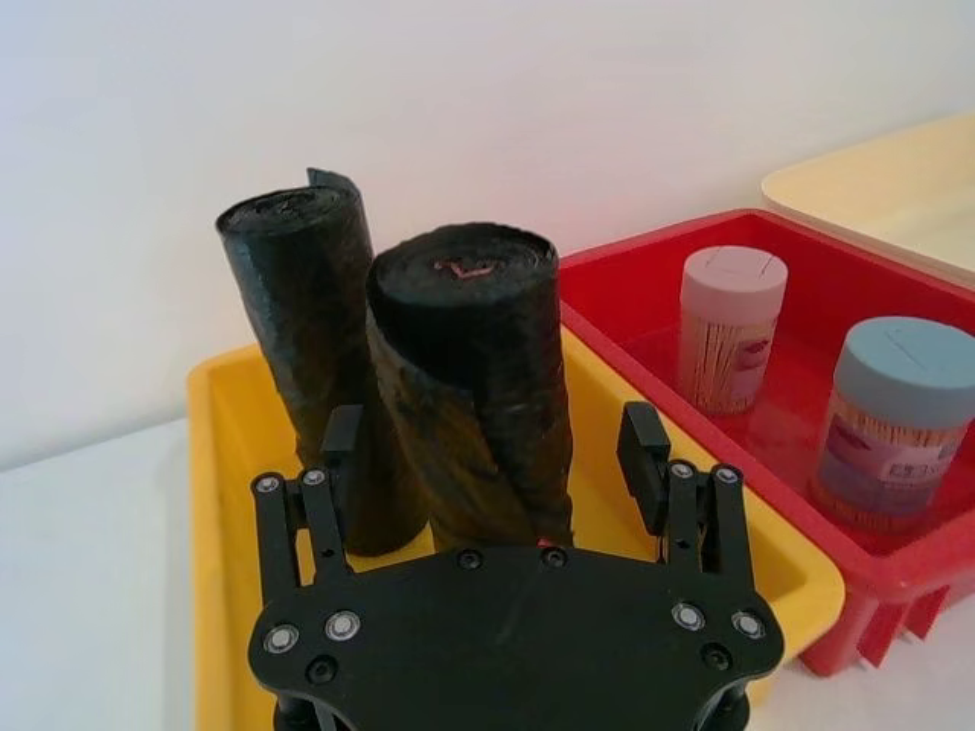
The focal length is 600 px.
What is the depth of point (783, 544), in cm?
20.2
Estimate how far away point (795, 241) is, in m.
0.408
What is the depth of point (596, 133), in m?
0.409
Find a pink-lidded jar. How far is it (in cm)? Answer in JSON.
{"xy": [733, 290], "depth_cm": 32.0}
